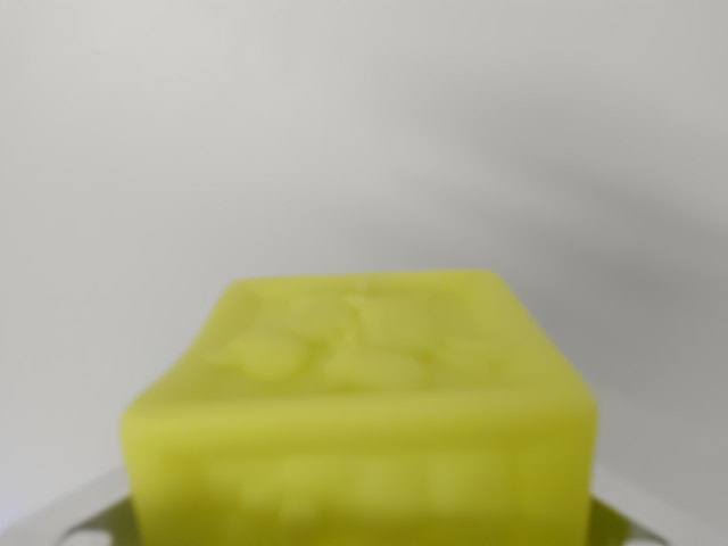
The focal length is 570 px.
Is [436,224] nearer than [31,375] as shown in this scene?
Yes

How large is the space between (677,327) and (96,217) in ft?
1.238

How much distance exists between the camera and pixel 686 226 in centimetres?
36.0

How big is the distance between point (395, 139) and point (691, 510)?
1.110 feet

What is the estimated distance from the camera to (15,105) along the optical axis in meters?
0.342

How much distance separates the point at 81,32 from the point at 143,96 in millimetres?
47

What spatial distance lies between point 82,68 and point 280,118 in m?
0.116

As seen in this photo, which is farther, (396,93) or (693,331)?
(693,331)

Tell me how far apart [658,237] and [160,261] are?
0.314 meters

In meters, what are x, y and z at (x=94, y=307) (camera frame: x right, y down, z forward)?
(-0.180, 0.021, 0.376)

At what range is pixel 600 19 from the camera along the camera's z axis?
1.078 ft

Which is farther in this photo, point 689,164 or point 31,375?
point 31,375

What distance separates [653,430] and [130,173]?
0.383m

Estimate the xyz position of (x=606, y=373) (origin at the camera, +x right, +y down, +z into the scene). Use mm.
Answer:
(157, 66, 388)

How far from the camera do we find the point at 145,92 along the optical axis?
34.0cm

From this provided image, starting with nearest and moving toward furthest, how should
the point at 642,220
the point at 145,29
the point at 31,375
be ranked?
the point at 145,29 < the point at 642,220 < the point at 31,375

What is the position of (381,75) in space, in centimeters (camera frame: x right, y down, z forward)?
(0.5, -11.6, 33.7)

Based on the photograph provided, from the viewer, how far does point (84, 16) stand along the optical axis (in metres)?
0.328

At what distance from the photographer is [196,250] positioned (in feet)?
1.200

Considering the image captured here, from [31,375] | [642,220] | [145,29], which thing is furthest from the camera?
[31,375]

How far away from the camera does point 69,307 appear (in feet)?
1.232

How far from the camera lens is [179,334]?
1.249ft

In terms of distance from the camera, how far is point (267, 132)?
1.135 ft
